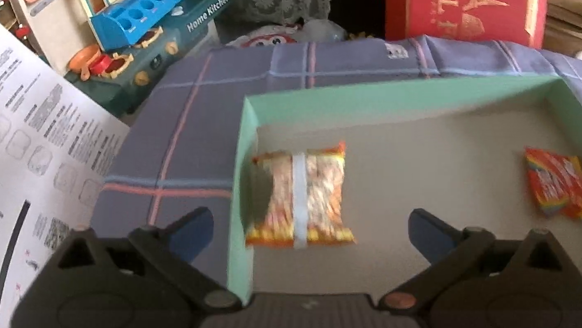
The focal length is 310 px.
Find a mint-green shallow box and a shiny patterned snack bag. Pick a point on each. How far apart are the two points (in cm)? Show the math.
Mint-green shallow box: pixel (441, 146), depth ≈ 29.9 cm
Shiny patterned snack bag: pixel (302, 214), depth ≈ 22.1 cm
Offset in the image plane ≈ 15.2 cm
Depth offset = 29.9 − 22.1 = 7.8 cm
Distance = √(offset in the image plane² + depth offset²) = √(15.2² + 7.8²) = 17.1 cm
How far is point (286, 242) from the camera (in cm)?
22.2
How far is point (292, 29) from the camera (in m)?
0.789
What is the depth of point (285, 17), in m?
0.899
